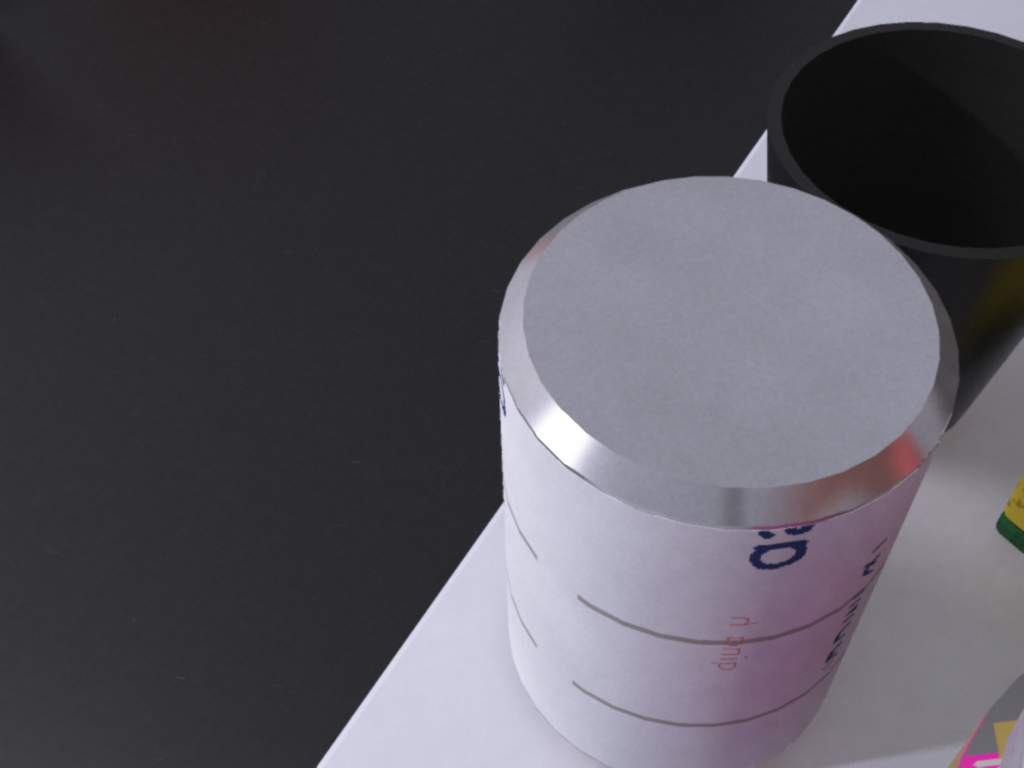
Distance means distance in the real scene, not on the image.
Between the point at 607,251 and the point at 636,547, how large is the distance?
0.051m

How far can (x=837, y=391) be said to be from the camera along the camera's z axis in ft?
0.605

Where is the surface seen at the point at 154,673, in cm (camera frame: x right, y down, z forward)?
(-32.3, 26.2, 109.8)

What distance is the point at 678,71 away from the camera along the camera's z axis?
1.624 metres

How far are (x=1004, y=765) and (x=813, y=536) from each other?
44 mm

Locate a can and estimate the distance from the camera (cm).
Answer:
[707, 460], 17.7 cm

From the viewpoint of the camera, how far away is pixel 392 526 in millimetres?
1190

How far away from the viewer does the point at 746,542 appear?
17.8 cm

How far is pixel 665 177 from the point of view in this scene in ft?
4.906

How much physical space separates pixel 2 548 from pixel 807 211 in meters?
1.132

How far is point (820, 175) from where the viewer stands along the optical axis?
30.8 cm

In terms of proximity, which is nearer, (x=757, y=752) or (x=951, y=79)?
(x=757, y=752)

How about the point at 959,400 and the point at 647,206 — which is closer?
the point at 647,206

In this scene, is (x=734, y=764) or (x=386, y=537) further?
(x=386, y=537)

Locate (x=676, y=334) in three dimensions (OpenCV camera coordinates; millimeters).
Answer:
(26, -8, 192)

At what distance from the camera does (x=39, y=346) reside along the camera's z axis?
1.341 meters

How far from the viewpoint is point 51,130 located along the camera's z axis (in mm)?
1569

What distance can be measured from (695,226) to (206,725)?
96.7cm
